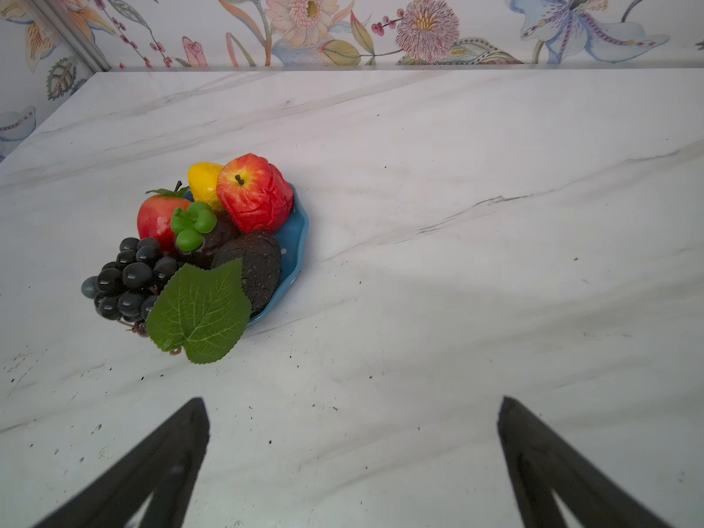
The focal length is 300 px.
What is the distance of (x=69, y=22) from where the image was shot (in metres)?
0.58

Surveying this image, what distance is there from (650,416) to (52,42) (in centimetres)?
103.5

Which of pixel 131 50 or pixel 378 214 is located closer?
pixel 378 214

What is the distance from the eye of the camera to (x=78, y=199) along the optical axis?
42.6cm

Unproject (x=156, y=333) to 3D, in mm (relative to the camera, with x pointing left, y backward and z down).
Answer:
(130, -197, 43)

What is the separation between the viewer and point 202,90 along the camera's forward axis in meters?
0.51

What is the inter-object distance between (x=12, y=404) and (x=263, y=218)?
0.30 metres

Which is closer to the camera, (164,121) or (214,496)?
(214,496)

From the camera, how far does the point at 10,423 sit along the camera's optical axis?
286 millimetres

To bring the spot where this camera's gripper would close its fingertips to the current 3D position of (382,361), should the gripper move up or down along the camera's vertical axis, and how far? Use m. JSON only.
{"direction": "down", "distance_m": 0.029}

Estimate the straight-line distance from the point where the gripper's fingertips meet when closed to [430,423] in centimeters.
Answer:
15.8

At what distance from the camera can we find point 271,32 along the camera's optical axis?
48.9 centimetres

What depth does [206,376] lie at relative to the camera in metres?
0.27

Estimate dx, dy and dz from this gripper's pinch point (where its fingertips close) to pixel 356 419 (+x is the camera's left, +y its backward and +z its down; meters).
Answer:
(-0.003, -0.141, 0.067)

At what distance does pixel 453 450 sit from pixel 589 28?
1.630ft

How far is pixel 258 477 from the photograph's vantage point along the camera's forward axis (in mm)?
232

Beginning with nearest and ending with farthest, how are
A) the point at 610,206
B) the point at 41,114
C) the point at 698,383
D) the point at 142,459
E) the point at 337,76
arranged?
the point at 142,459 < the point at 698,383 < the point at 610,206 < the point at 337,76 < the point at 41,114

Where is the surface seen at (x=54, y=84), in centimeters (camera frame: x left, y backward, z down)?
(61.7, -59.6, -34.7)

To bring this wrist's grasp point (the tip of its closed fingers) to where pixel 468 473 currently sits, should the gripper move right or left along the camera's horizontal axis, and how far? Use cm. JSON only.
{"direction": "right", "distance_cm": 8.1}

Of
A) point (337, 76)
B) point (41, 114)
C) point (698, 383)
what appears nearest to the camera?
point (698, 383)

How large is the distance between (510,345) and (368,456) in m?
0.14

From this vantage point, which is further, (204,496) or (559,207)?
(559,207)

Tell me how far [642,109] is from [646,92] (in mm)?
31

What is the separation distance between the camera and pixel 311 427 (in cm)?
24.1

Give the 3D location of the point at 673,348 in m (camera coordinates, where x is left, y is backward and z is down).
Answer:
(-0.240, -0.223, 0.059)

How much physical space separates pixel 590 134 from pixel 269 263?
367 mm

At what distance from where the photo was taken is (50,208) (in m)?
0.43
